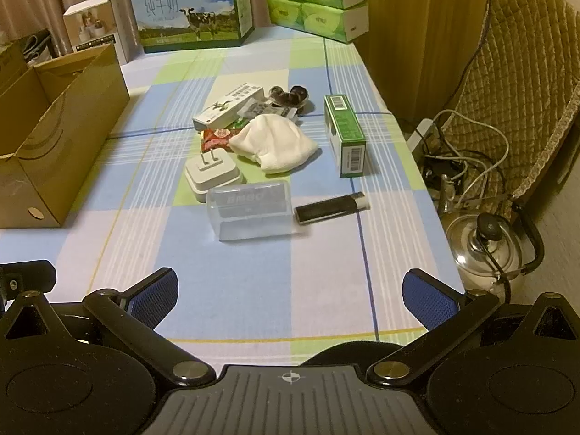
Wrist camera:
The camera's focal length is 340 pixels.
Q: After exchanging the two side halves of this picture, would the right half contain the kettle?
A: No
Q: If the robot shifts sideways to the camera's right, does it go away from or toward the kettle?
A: Toward
